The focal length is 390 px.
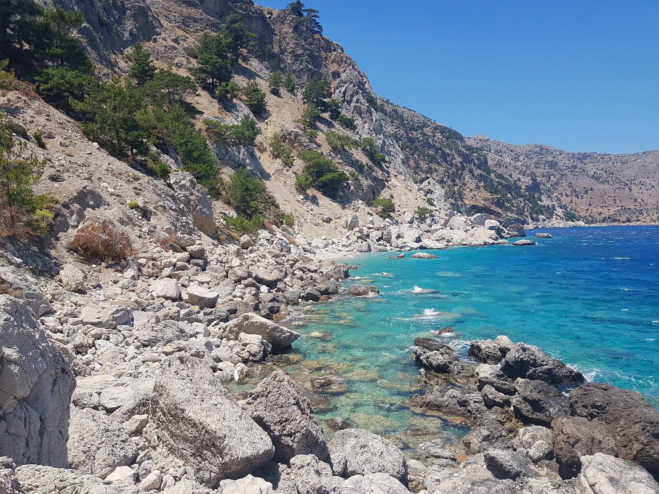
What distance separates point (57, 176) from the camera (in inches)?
760

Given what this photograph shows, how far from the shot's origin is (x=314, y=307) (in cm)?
2489

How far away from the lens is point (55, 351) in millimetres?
5832

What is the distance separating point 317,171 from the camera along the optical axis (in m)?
63.8

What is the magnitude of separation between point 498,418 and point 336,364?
6252 millimetres

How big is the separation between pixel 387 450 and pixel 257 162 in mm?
54082

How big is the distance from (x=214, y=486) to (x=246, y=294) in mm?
16629

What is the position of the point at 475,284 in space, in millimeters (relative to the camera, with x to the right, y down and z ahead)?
(13184, 3356, 34875)

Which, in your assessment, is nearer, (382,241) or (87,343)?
(87,343)

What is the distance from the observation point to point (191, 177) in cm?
2948

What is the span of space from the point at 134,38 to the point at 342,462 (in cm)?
7775

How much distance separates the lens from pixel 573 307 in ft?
87.8

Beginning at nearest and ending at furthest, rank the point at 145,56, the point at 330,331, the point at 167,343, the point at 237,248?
the point at 167,343, the point at 330,331, the point at 237,248, the point at 145,56

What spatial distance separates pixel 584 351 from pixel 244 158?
155 ft

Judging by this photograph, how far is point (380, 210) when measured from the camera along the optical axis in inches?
2758

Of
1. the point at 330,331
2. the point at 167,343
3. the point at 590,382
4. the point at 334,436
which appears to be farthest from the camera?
the point at 330,331

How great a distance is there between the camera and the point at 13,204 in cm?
1445

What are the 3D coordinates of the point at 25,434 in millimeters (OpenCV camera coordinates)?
(-3698, 2289, 4715)

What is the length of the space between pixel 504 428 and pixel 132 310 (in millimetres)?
12784

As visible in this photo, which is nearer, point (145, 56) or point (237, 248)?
point (237, 248)

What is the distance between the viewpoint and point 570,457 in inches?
370

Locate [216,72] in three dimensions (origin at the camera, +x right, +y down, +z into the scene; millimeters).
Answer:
(-18700, -28851, 64062)

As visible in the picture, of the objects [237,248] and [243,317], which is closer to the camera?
[243,317]
